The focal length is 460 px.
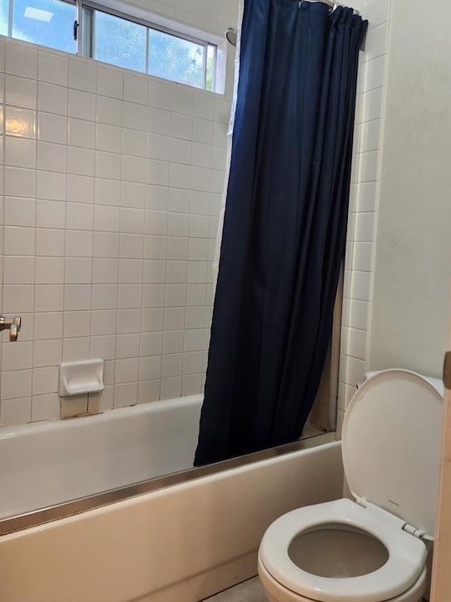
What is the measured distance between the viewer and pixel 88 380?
2056 millimetres

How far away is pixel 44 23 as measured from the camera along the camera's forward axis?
6.19 ft

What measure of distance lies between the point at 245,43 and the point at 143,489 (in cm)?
149

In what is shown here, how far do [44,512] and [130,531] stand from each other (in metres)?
0.26

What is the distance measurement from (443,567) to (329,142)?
1458 mm

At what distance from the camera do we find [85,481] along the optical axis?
2.00 m

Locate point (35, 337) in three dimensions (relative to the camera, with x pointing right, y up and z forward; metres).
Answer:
(-0.78, -0.15, 1.93)

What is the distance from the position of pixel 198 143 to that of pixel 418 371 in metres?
1.43

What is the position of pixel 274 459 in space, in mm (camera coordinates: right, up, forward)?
(178, -567, 1680)

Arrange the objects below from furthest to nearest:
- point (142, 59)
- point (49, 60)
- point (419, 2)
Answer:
point (142, 59), point (49, 60), point (419, 2)

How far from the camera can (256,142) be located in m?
1.58

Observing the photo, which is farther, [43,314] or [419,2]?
[43,314]

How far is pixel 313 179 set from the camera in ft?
5.59

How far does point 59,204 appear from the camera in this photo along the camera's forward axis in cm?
190

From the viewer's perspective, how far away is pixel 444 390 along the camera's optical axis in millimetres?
593

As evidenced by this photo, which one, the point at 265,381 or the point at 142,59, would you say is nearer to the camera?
the point at 265,381

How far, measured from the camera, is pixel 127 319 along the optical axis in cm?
213

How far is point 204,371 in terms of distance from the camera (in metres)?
2.40

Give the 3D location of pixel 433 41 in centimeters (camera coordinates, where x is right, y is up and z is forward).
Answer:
(70, 87, 148)

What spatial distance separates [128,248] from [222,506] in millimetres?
1140

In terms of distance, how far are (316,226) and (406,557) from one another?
3.61 feet

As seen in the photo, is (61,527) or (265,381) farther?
(265,381)

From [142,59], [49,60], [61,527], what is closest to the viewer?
[61,527]
